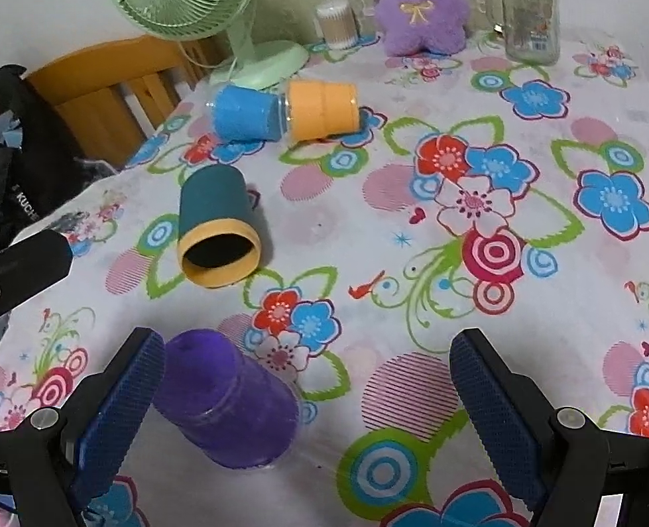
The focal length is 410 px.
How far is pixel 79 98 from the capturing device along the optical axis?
824 millimetres

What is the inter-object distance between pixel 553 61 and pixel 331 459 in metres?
0.521

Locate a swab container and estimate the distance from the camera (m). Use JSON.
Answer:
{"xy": [335, 22], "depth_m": 0.563}

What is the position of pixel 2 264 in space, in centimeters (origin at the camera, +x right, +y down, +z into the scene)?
(-9.9, 0.3, 9.8)

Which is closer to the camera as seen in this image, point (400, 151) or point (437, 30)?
point (400, 151)

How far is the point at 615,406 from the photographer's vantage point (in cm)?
18.8

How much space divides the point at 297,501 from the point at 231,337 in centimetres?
13.2

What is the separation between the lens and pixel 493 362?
0.096 meters

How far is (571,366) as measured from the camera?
0.702ft

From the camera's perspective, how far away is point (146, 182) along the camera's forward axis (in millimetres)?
474

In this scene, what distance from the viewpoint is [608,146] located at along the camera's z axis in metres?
0.316

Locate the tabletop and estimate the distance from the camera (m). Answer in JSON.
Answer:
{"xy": [608, 142], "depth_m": 0.320}

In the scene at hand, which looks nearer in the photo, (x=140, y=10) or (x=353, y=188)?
(x=353, y=188)

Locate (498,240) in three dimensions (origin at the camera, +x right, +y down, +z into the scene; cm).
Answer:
(13.1, -1.5, 28.9)

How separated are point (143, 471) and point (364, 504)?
150 mm

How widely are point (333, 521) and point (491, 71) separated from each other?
0.502 m

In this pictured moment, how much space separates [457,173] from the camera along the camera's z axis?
1.135 ft

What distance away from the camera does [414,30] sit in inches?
19.01

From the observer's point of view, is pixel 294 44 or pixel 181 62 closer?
pixel 294 44
